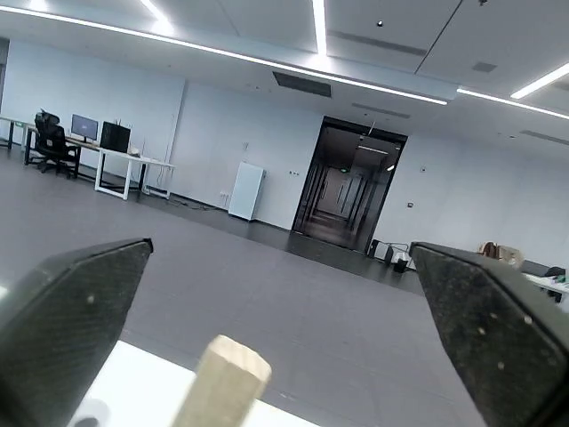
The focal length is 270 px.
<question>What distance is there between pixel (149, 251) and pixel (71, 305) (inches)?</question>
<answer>1.6 in</answer>
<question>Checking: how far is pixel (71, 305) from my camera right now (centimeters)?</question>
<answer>5.7 cm</answer>
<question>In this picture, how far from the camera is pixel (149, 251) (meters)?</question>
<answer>0.098 m</answer>
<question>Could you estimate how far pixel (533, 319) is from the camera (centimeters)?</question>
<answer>5.1 cm</answer>
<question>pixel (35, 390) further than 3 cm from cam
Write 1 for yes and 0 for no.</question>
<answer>1</answer>
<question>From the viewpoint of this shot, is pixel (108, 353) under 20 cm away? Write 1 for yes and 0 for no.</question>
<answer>1</answer>
